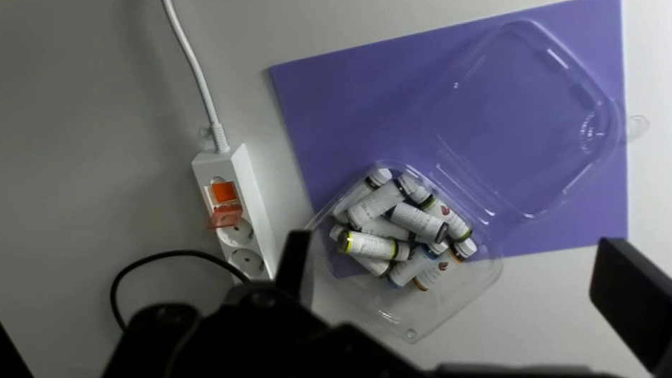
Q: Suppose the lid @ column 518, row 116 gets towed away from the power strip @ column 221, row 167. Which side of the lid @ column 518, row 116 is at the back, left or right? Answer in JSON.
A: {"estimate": "left"}
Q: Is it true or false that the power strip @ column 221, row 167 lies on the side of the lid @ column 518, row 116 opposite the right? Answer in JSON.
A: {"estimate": "true"}
